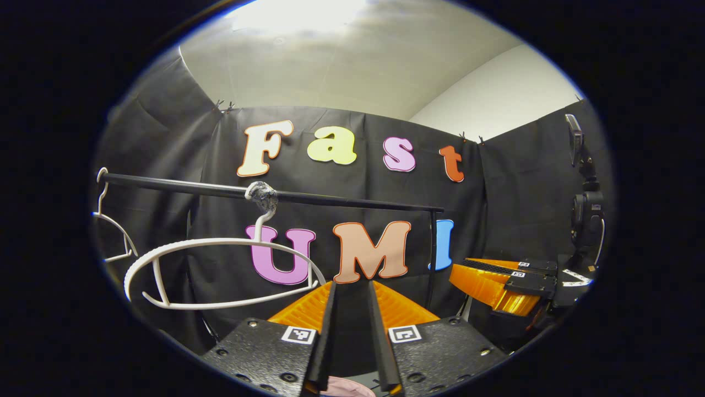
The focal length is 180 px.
Query: Checking: how far is the spot at pixel (262, 117) from the spot at pixel (435, 84) in m?
Result: 1.731 meters
Query: Identify whichever of the spot at pixel (218, 247) and the spot at pixel (435, 84) lies farther from the camera.
Result: the spot at pixel (435, 84)
Query: Along the viewing direction, how far away is the spot at pixel (262, 117) in m?
Result: 0.785 meters
